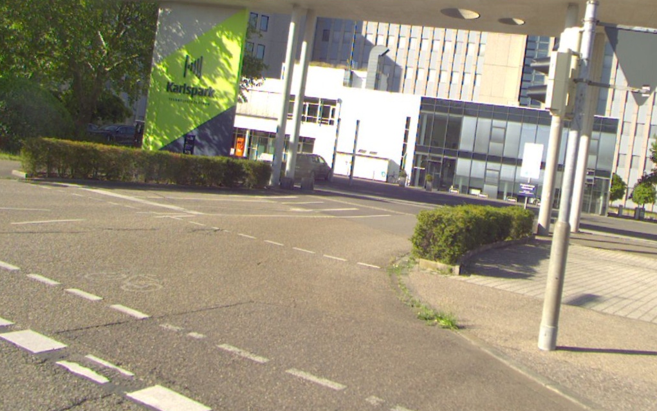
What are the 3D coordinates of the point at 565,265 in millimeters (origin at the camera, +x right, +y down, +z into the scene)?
(2304, 561, 6028)

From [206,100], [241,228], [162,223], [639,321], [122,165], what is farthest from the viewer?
[206,100]

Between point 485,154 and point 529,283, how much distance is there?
4566 centimetres

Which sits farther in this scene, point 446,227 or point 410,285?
point 446,227

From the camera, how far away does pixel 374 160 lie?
57.4 meters

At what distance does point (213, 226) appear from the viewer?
13.1 m

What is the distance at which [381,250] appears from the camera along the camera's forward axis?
502 inches

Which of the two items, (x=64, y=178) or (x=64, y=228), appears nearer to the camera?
(x=64, y=228)

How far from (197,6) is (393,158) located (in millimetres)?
29570

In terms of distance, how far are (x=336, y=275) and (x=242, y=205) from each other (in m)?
10.6

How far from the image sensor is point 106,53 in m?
36.0

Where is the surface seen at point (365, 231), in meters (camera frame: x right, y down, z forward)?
(1.00, 0.64, 16.54)

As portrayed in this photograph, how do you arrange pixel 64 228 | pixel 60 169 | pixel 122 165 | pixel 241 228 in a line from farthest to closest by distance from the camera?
pixel 122 165 → pixel 60 169 → pixel 241 228 → pixel 64 228

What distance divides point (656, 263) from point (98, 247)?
15391mm

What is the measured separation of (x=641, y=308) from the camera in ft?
30.6

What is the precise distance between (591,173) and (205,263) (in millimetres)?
49041

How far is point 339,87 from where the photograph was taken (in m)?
59.0

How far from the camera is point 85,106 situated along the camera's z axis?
120 feet

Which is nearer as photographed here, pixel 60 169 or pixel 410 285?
pixel 410 285

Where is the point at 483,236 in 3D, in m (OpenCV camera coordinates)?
(3.51, 0.68, 14.11)

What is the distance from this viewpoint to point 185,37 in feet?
103

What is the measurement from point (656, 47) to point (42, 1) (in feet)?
94.5

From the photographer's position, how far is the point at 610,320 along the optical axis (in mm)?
8004
